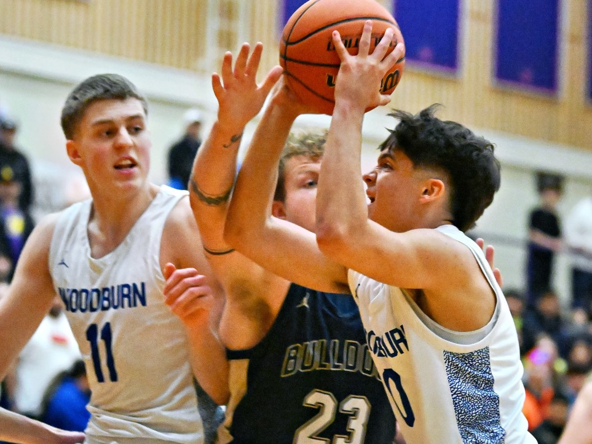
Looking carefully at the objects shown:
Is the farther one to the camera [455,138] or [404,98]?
[404,98]

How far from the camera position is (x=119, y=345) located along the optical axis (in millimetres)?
8126

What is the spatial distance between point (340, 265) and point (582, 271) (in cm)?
2458

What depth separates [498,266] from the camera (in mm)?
32846

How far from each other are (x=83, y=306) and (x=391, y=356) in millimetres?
2091

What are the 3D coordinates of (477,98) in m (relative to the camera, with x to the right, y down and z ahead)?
(3.14, -2.15, 34.51)

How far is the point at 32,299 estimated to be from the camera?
8825 mm

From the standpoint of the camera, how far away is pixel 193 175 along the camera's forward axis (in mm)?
7353

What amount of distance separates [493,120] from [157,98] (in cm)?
788

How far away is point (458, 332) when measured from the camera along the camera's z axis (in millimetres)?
6378

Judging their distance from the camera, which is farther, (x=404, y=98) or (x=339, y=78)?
(x=404, y=98)

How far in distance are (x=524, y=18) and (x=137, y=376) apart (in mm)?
28309

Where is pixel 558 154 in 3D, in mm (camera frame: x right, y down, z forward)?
(4669, -1208, 35431)

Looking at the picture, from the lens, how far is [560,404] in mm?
16070

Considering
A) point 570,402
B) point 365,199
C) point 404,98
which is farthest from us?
point 404,98

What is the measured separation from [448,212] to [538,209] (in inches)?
897

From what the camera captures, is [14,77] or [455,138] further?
[14,77]

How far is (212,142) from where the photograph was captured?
7.15 m

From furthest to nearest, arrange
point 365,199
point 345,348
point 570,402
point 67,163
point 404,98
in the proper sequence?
point 404,98 → point 67,163 → point 570,402 → point 345,348 → point 365,199

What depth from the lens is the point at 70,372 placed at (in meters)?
14.8

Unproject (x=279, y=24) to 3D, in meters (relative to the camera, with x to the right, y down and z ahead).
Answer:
(-0.26, -3.10, 31.24)

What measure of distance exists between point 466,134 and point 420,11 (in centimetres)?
2704

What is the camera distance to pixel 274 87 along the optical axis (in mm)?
7484
